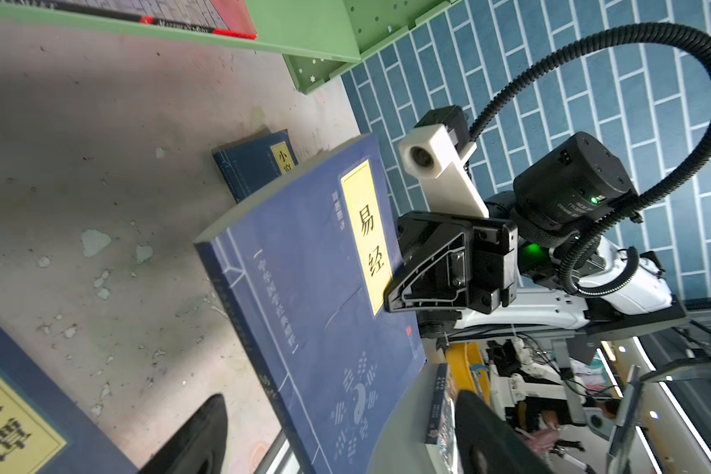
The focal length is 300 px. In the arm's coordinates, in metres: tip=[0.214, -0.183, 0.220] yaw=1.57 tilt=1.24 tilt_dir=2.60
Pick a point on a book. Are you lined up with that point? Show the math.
Book: pixel (299, 255)
Where the gripper would land if lowered vertically: (81, 407)
Offset right in the picture ≈ 0.003 m
Offset up in the picture ≈ 0.054 m
Picture right, in the arm's axes = (cos(yaw), sin(yaw)) = (cos(1.57), sin(1.57)) = (0.001, 1.000)
Picture up, in the arm's axes = (-sin(yaw), cos(yaw)) = (-1.000, 0.001)
Move = offset right × picture right + offset up × picture up = 0.003 × (0.001, 1.000) + 0.054 × (-1.000, 0.001) = (-0.054, 0.003) m
Target = tip + move = (0.214, -0.183) + (-0.054, 0.003) = (0.160, -0.180) m
Length of the move = √((-0.054)² + 0.003²) = 0.054 m
Lined up (within 0.02 m)? 0.054 ≥ 0.02, so no
